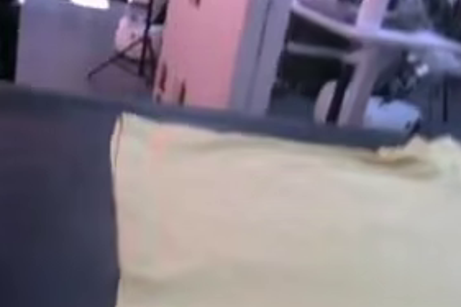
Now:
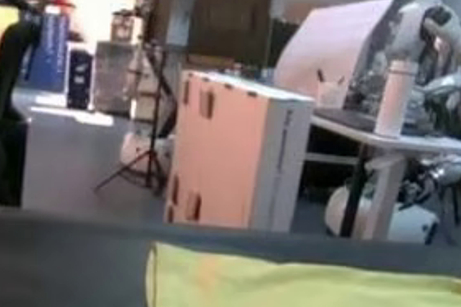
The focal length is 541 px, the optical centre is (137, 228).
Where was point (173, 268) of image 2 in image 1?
[134, 133]
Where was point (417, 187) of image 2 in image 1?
[400, 83]
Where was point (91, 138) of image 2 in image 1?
[85, 22]
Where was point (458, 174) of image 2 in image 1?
[440, 71]
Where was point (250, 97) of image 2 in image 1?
out of view
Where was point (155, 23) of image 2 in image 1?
out of view
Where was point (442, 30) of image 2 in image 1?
out of view
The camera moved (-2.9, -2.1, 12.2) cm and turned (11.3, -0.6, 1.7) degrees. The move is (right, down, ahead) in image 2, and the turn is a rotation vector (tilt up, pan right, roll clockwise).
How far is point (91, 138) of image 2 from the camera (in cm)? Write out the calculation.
Same point in image 1: (85, 22)
Lens distortion: small
Without the rotation = (85, 22) rotated by (-11.3, 0.6, -1.7) degrees = (89, 139)
Shift in x = 89 - 91 = -2 px, too small to triangulate
Depth ~ 482.2 cm
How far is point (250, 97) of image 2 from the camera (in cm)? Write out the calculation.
Same point in image 1: out of view, so can't triangulate
Depth ~ 126.2 cm
